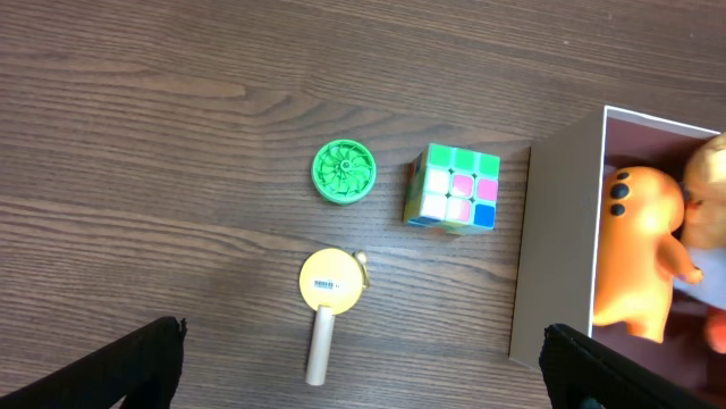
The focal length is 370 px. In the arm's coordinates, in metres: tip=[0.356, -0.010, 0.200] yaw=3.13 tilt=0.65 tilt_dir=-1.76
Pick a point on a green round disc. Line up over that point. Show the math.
Green round disc: at (344, 164)
Where the gripper would land: (328, 294)
Offset right in the picture ≈ 0.009 m
Offset up in the picture ≈ 0.102 m
Picture right, in the arm's axes = (cos(yaw), sin(yaw)) = (cos(3.13), sin(3.13)) = (-1.000, 0.012)
Picture up, in the arm's axes = (-sin(yaw), cos(yaw)) = (-0.012, -1.000)
Move = offset right · picture right + offset up · picture up = 0.009 · (-1.000, 0.012) + 0.102 · (-0.012, -1.000) = (-0.010, -0.102) m
Goal = tip + move = (0.356, -0.010) + (-0.010, -0.102) = (0.346, -0.112) m
Distance to move = √((-0.010)² + (-0.102)²) = 0.102 m
Already lined up (within 0.02 m)? 0.102 ≥ 0.02, so no
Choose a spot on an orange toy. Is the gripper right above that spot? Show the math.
Orange toy: at (643, 257)
Where the gripper would land: (328, 294)
Offset right in the picture ≈ 0.231 m
Offset up in the picture ≈ 0.030 m
Picture right, in the arm's axes = (cos(yaw), sin(yaw)) = (cos(3.13), sin(3.13)) = (-1.000, 0.012)
Picture up, in the arm's axes = (-sin(yaw), cos(yaw)) = (-0.012, -1.000)
Move = offset right · picture right + offset up · picture up = 0.231 · (-1.000, 0.012) + 0.030 · (-0.012, -1.000) = (-0.231, -0.027) m
Goal = tip + move = (0.356, -0.010) + (-0.231, -0.027) = (0.125, -0.037) m
Distance to move = √((-0.231)² + (-0.027)²) = 0.233 m
Lined up (within 0.02 m)? 0.233 ≥ 0.02, so no
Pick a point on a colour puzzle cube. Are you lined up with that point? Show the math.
Colour puzzle cube: at (449, 206)
Where the gripper would land: (328, 294)
Offset right in the picture ≈ 0.083 m
Offset up in the picture ≈ 0.064 m
Picture right, in the arm's axes = (cos(yaw), sin(yaw)) = (cos(3.13), sin(3.13)) = (-1.000, 0.012)
Picture up, in the arm's axes = (-sin(yaw), cos(yaw)) = (-0.012, -1.000)
Move = offset right · picture right + offset up · picture up = 0.083 · (-1.000, 0.012) + 0.064 · (-0.012, -1.000) = (-0.084, -0.063) m
Goal = tip + move = (0.356, -0.010) + (-0.084, -0.063) = (0.272, -0.073) m
Distance to move = √((-0.084)² + (-0.063)²) = 0.105 m
Lined up (within 0.02 m)? 0.105 ≥ 0.02, so no
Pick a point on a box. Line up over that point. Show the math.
Box: at (621, 138)
Where the gripper would land: (328, 294)
Offset right in the picture ≈ 0.224 m
Offset up in the picture ≈ 0.123 m
Picture right, in the arm's axes = (cos(yaw), sin(yaw)) = (cos(3.13), sin(3.13)) = (-1.000, 0.012)
Picture up, in the arm's axes = (-sin(yaw), cos(yaw)) = (-0.012, -1.000)
Move = offset right · picture right + offset up · picture up = 0.224 · (-1.000, 0.012) + 0.123 · (-0.012, -1.000) = (-0.225, -0.120) m
Goal = tip + move = (0.356, -0.010) + (-0.225, -0.120) = (0.131, -0.130) m
Distance to move = √((-0.225)² + (-0.120)²) = 0.255 m
Already lined up (within 0.02 m)? 0.255 ≥ 0.02, so no
